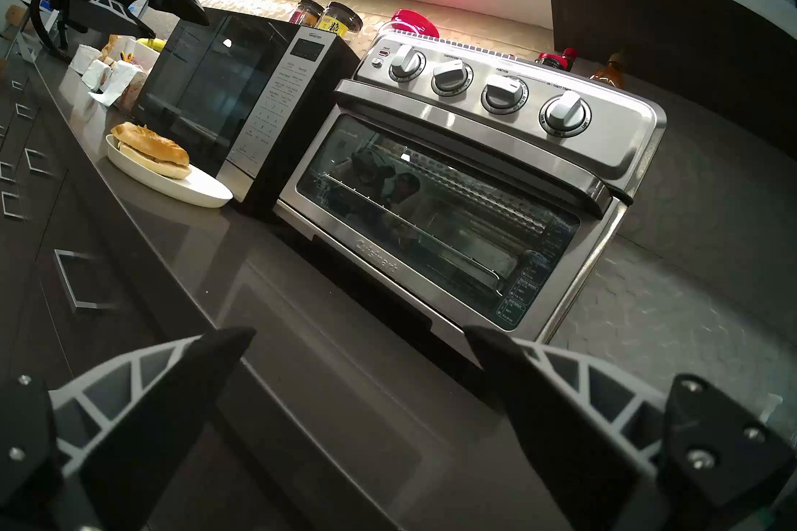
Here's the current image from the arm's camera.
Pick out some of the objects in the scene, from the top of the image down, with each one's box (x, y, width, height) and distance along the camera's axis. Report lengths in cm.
jar with black lid: [316, 1, 46, 36], 77.5 cm
black microwave: [133, 8, 226, 205], 57.1 cm
red object: [385, 9, 55, 29], 74.8 cm
silver toaster oven: [275, 33, 390, 326], 38.5 cm
red object: [535, 48, 43, 23], 51.7 cm
sauce bottle: [590, 53, 34, 36], 49.7 cm
bread bagel: [111, 122, 78, 45], 45.6 cm
white oval dish: [105, 134, 128, 74], 50.1 cm

